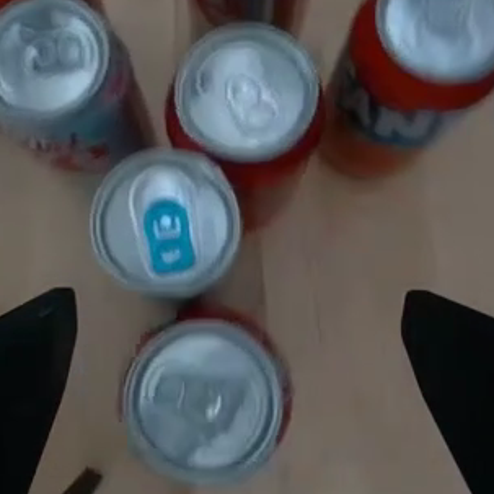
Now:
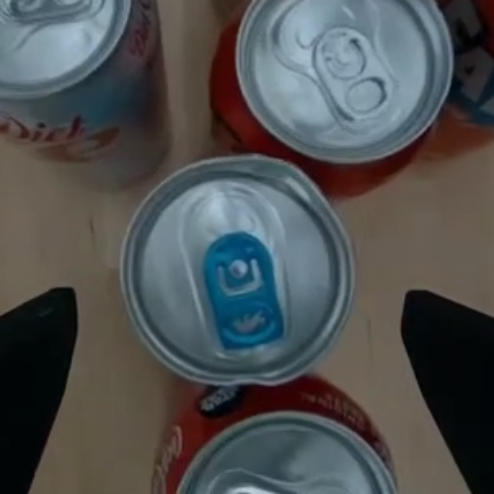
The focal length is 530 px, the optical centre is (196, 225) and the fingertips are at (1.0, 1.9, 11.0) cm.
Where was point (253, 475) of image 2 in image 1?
[180, 367]
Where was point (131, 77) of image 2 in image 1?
[110, 108]
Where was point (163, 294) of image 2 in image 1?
[119, 238]
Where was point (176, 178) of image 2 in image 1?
[129, 166]
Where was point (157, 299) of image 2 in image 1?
[114, 241]
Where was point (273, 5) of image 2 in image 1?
[200, 59]
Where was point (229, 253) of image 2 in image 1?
[160, 211]
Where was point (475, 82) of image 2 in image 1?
[363, 111]
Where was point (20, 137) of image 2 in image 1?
[37, 149]
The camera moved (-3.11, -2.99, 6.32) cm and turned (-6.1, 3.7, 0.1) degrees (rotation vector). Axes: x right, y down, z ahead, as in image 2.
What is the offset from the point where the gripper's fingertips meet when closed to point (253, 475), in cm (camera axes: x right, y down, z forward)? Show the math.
In image 1: (180, 367)
Lens distortion: small
With the camera's turn undone = (180, 367) rotated by (6.1, -3.7, -0.1) degrees = (147, 308)
Shift in y = 308 − 475 = -167 px
Pixels from centre = 308 − 225 = 83 px
Depth = (focal length × move down − pixels from centre × move ahead) ÷ shift = (530 × (-2.99) − 83 × 6.32) ÷ (-167) = (-1584.7 − 524.56) ÷ (-167) = -2109.26 ÷ (-167) = 12.6 cm
Right of the camera = (x − centre x) × depth ÷ focal length = (253 − 196) × 12.6 ÷ 530 = 1.4 cm
Down from the camera = (y − centre y) × depth ÷ focal length = (475 − 225) × 12.6 ÷ 530 = 5.9 cm
From the fingertips = (right, down, depth) − fingertips = (1.4, 5.9, 12.6) − (1.0, 1.9, 11.0) = (0.4, 4.0, 1.6) cm
Between the fingers? no
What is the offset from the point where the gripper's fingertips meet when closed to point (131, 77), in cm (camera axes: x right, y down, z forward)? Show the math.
In image 1: (110, 108)
Lens distortion: small
With the camera's turn undone = (110, 108) rotated by (6.1, -3.7, -0.1) degrees = (71, 45)
Shift in x = 71 − 131 = -60 px
Pixels from centre = 71 − 196 = -125 px
Depth = (focal length × move right − pixels from centre × move ahead) ÷ shift = (530 × (-3.11) − (-125) × 6.32) ÷ (-60) = (-1648.3 − (-790)) ÷ (-60) = -858.3 ÷ (-60) = 14.3 cm
Right of the camera = (x − centre x) × depth ÷ focal length = (131 − 196) × 14.3 ÷ 530 = -1.8 cm
Down from the camera = (y − centre y) × depth ÷ focal length = (77 − 225) × 14.3 ÷ 530 = -4.0 cm
From the fingertips = (right, down, depth) − fingertips = (-1.8, -4.0, 14.3) − (1.0, 1.9, 11.0) = (-2.8, -5.9, 3.3) cm
Between the fingers? no
